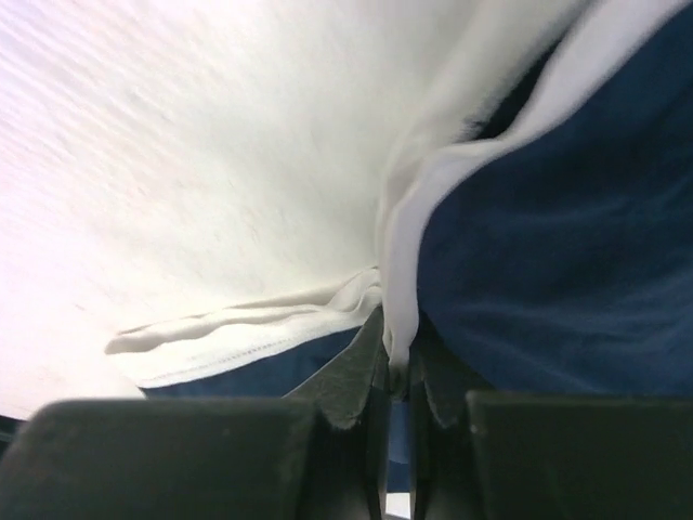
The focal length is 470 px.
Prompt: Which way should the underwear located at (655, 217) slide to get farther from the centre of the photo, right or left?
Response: right

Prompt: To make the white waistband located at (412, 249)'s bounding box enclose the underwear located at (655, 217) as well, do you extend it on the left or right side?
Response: right

